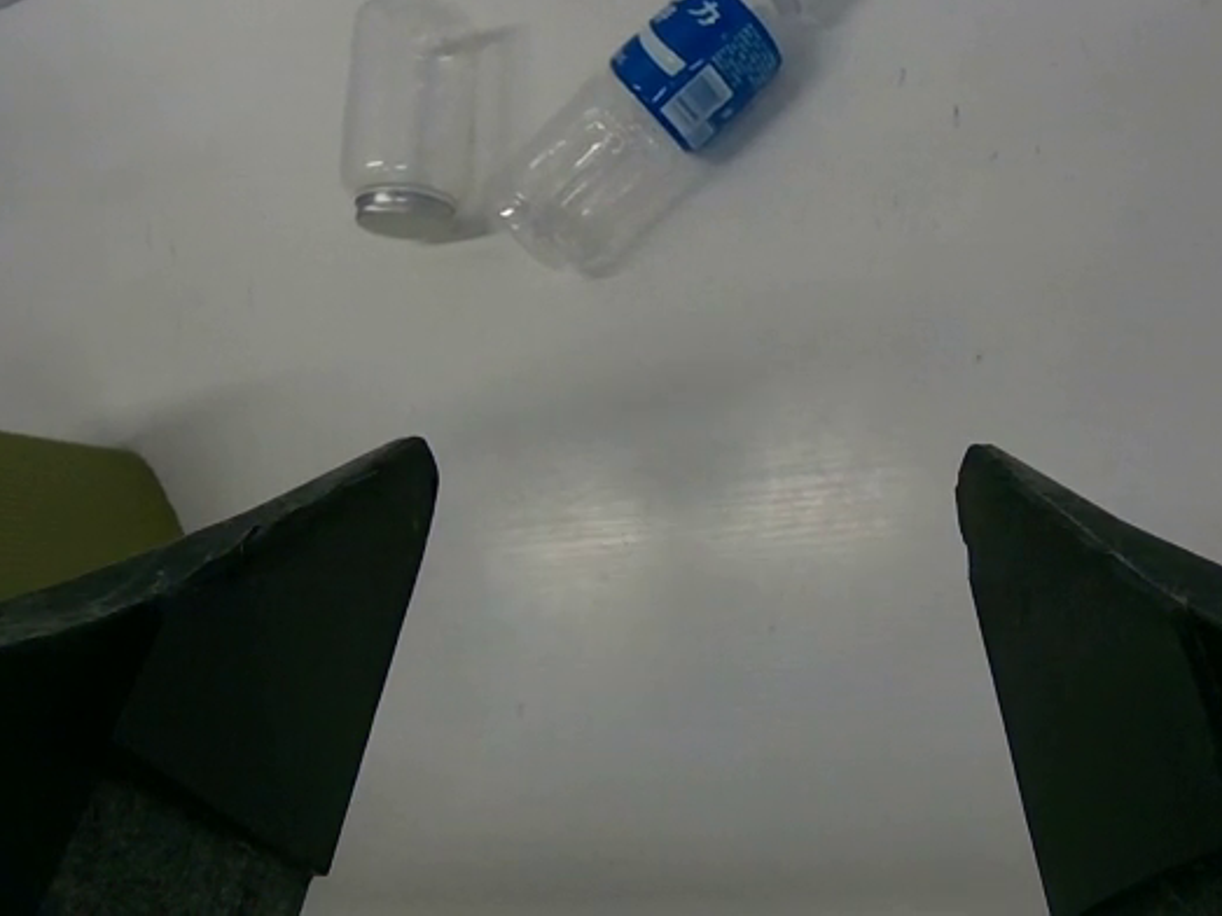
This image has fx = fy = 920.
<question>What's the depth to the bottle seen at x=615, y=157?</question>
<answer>50.7 cm.</answer>
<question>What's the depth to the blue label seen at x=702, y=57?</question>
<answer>43.0 cm.</answer>
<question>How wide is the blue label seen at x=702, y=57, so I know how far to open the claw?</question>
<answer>6.6 cm.</answer>
